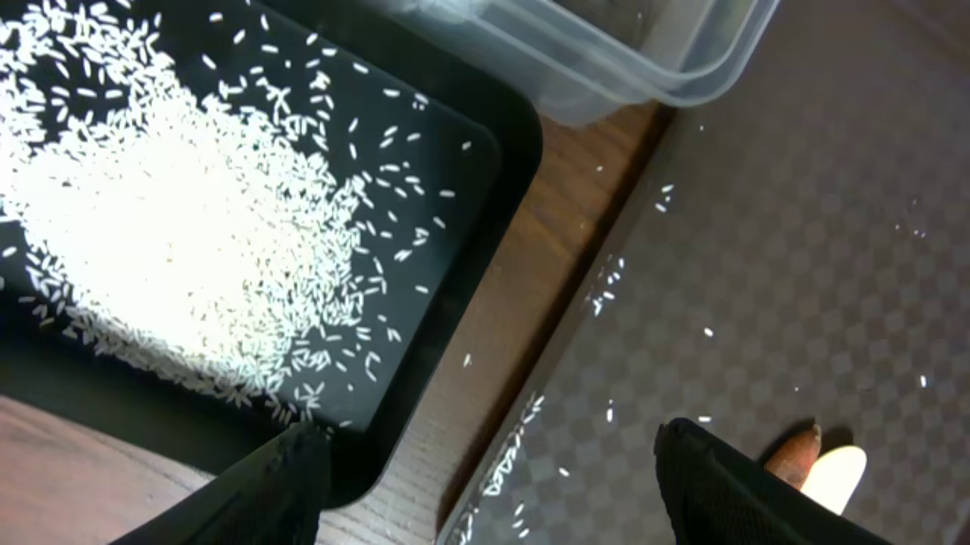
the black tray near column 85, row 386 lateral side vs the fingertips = left
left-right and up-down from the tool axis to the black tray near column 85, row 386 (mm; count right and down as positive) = (-162, 55)
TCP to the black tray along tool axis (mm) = 85
